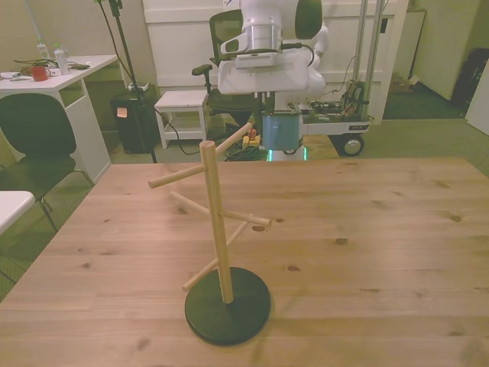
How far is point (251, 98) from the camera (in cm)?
65.6
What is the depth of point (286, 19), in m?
0.661
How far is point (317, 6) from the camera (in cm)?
64.6
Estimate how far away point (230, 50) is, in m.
0.631
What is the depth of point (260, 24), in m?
0.603
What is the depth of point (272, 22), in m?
0.601
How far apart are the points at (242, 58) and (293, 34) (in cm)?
14.8
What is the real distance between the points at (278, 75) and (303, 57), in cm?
6.0
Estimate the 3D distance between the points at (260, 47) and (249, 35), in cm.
3.4
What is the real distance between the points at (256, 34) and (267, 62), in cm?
5.9
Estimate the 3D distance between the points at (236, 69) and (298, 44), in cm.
13.9
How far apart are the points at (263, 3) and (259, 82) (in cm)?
14.9
